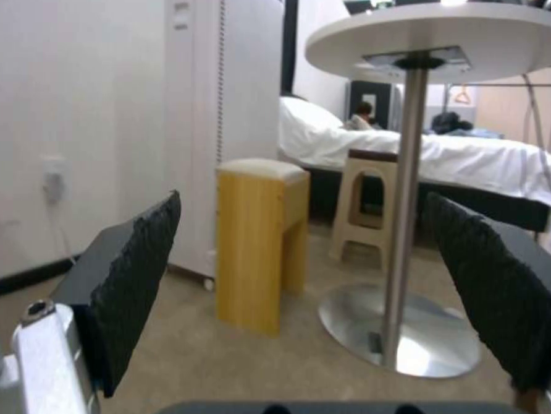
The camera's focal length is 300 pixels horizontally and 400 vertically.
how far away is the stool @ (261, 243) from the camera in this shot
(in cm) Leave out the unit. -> 99.4
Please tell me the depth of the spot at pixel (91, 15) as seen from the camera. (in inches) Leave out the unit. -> 52.1
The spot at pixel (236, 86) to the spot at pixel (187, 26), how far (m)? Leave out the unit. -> 0.243
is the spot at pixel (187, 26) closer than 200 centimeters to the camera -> Yep
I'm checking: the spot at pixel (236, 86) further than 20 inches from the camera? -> Yep
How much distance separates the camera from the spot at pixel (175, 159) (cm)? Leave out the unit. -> 126.8
